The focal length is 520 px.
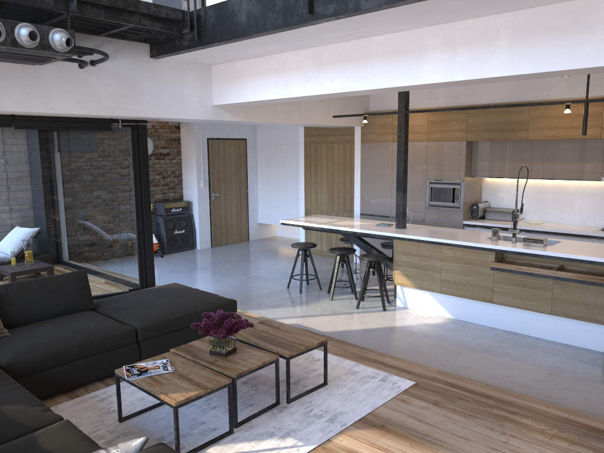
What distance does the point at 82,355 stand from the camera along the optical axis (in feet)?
12.3

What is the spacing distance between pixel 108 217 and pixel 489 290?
14.2ft

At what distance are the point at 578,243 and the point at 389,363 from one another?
2.66 meters

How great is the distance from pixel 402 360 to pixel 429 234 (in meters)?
2.02

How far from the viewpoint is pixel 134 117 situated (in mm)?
5641

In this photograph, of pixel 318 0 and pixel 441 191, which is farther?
pixel 441 191

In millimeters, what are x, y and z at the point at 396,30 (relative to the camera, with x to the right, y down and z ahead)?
(781, -1694, 4339)

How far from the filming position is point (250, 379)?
12.8ft

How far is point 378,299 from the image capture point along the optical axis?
665 cm

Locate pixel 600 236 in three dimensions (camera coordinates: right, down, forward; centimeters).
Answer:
(360, 3, 630)

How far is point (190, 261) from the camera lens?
9.08 meters

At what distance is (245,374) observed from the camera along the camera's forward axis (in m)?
3.23

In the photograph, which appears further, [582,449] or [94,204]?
[94,204]

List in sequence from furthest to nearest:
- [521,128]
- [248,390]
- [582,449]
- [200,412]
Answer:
[521,128] → [248,390] → [200,412] → [582,449]

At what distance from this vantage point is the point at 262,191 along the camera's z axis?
36.0 feet

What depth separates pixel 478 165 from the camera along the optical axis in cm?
741

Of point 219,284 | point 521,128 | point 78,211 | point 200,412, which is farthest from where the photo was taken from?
point 219,284

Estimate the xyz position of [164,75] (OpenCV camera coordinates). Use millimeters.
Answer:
(-1489, -1722, 5653)

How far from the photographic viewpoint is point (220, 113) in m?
6.27

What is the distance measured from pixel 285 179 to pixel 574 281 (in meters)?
6.52

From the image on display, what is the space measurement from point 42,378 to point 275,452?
5.69ft

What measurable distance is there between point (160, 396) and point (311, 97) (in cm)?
348

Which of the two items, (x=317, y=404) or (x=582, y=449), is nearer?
(x=582, y=449)
